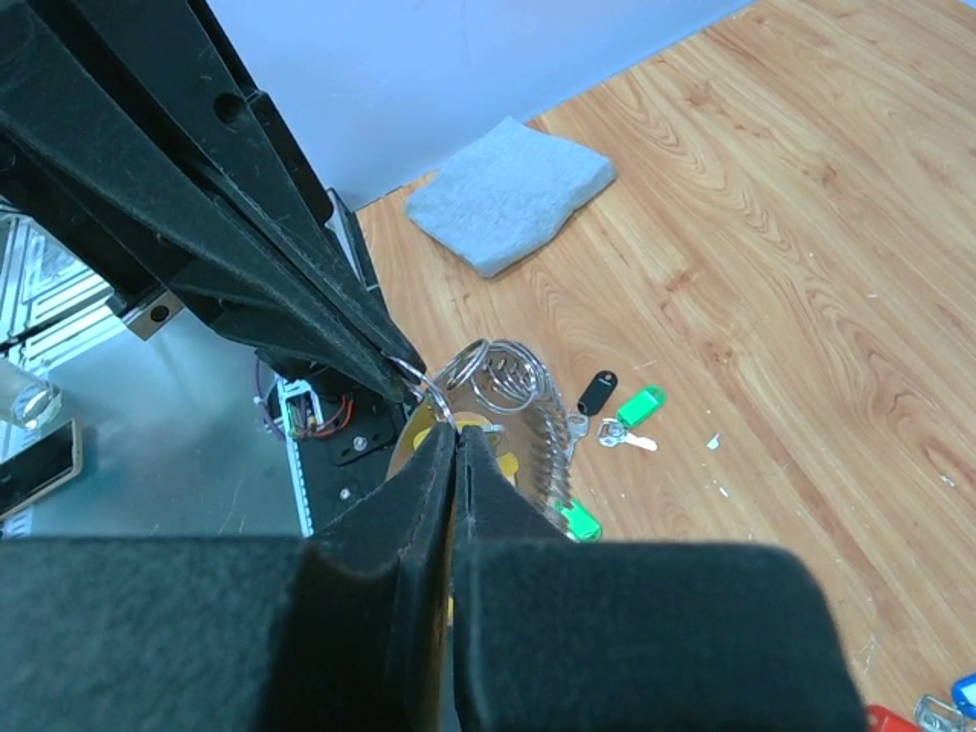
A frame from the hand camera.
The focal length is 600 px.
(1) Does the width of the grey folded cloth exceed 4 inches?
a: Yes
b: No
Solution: a
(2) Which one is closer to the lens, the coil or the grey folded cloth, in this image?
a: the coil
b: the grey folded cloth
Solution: a
